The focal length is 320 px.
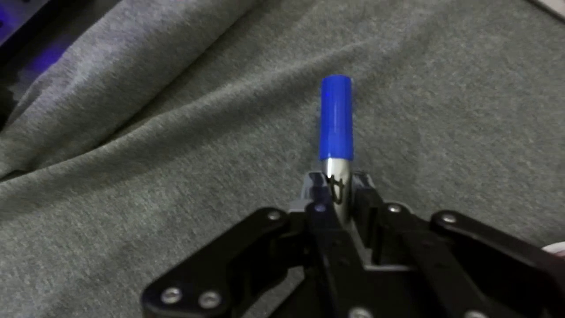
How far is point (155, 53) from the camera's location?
19.0cm

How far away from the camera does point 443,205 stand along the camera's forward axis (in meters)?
0.193

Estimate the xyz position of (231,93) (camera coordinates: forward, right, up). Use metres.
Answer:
(0.199, -0.031, 0.041)

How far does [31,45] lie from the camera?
8.81 inches

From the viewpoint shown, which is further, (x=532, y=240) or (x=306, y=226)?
(x=532, y=240)

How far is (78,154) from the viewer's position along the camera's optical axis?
0.643 feet

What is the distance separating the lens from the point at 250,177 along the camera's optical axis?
19.9 centimetres

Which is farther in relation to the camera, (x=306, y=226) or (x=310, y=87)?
(x=310, y=87)

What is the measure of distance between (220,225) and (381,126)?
0.117 m

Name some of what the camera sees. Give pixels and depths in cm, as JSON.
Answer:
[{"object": "blue cap", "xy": [337, 117], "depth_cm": 17.2}]

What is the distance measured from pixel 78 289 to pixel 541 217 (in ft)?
0.896

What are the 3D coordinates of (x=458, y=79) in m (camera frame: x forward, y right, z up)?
(0.208, 0.113, 0.052)

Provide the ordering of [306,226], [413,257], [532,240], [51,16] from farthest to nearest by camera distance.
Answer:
1. [51,16]
2. [532,240]
3. [306,226]
4. [413,257]

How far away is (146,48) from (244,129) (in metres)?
0.073

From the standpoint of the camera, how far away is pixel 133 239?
0.637ft

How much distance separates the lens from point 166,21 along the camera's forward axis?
7.42 inches

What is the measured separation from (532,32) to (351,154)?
157 mm

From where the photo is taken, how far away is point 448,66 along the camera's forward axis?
0.210 metres
